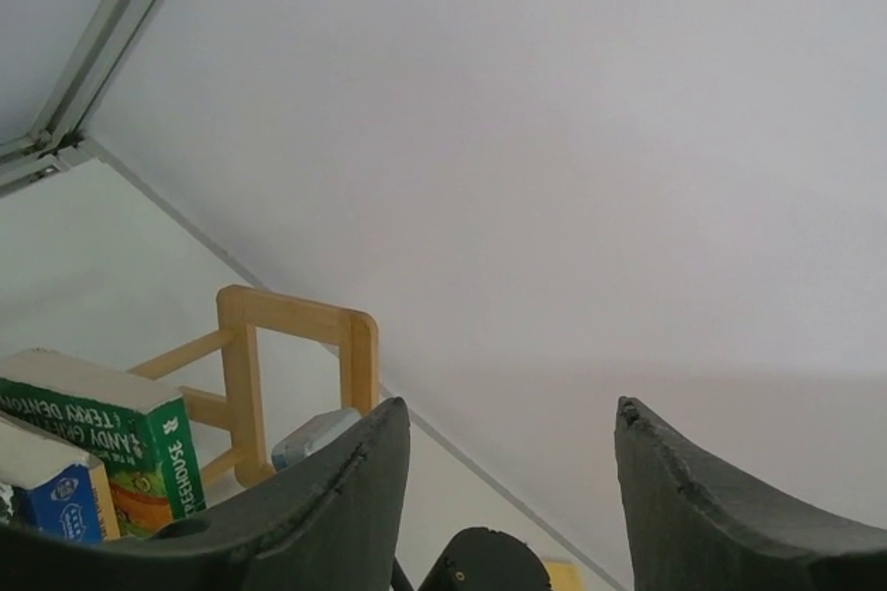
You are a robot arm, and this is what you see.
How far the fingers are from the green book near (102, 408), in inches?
Approx. 9.7 inches
